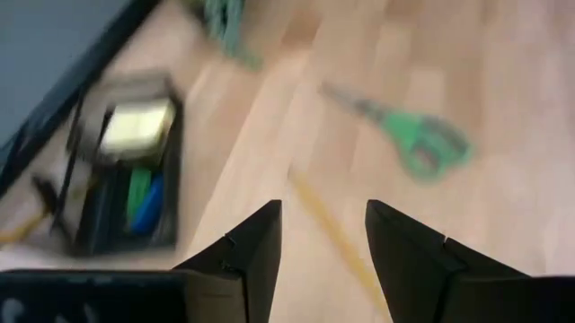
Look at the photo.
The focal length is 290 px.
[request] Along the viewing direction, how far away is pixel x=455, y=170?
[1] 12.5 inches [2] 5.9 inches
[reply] 1
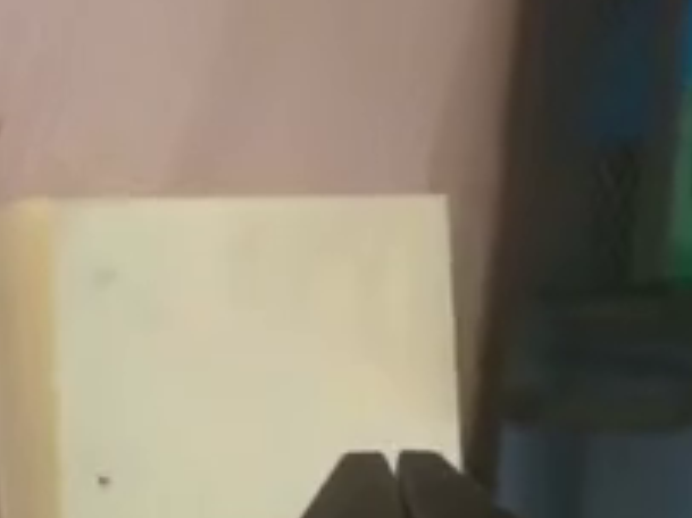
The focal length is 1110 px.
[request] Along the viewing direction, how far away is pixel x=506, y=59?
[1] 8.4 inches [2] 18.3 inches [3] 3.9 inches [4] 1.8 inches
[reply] 1
